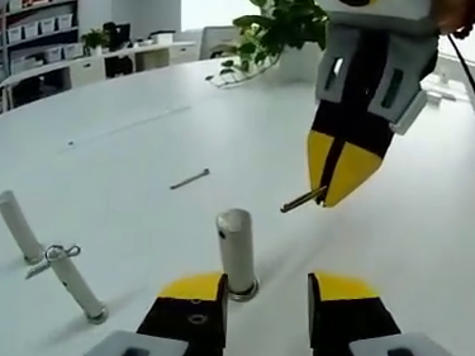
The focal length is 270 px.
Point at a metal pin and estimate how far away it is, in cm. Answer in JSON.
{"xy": [236, 255], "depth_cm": 14.4}
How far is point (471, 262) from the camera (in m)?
0.172
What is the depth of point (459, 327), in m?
0.121
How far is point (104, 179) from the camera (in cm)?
28.2
